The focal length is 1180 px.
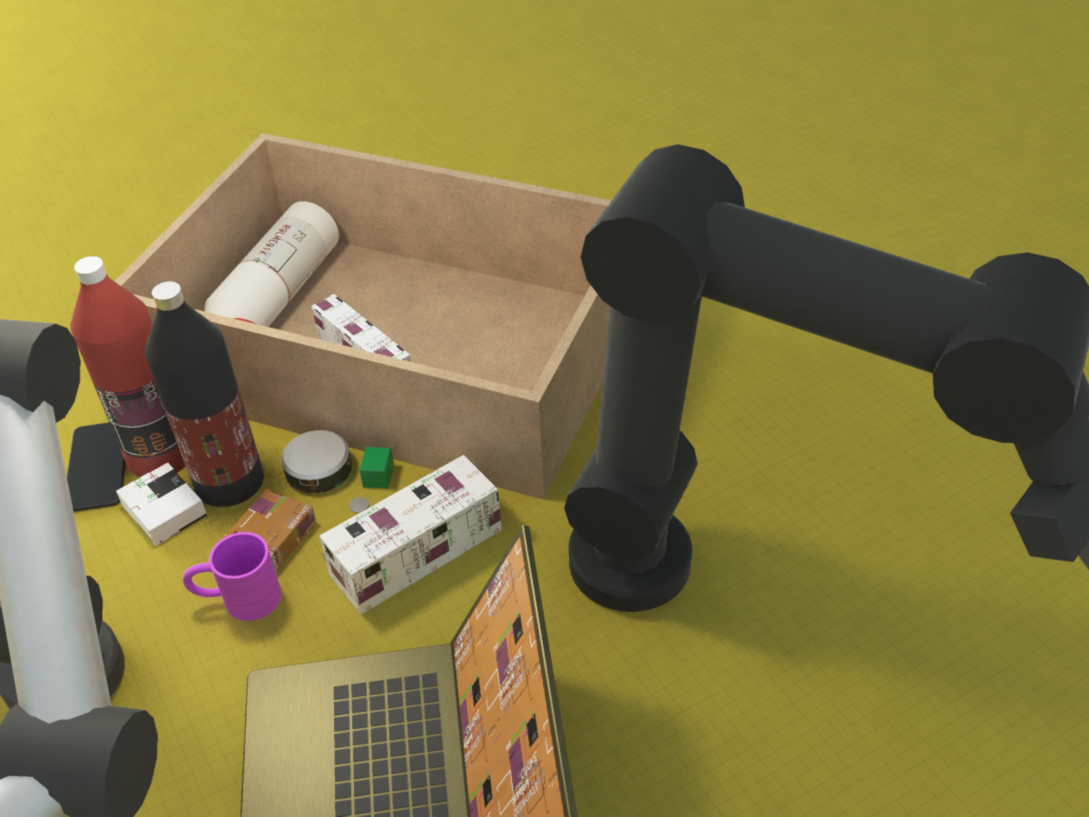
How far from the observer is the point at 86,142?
2.092 metres

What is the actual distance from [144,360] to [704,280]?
724 mm

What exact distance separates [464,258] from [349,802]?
0.864 metres

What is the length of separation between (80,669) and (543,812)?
422 mm

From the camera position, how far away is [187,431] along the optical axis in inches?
54.44

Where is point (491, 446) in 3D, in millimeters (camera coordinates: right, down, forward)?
(-64, 46, 1433)

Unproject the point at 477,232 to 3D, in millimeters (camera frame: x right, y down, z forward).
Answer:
(-98, -257, 1733)

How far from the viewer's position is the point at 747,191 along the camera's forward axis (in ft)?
6.296

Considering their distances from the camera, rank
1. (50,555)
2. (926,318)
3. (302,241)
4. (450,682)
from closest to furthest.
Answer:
(926,318) → (50,555) → (450,682) → (302,241)

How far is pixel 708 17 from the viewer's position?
2.342m

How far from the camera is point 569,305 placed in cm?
172.6

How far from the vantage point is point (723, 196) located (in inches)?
40.31

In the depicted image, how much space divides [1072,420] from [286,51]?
69.88 inches

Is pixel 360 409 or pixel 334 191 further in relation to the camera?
pixel 334 191

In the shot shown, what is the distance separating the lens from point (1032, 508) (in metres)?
1.005

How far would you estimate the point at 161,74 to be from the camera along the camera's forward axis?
2.253 metres

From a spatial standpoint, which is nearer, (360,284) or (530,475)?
(530,475)
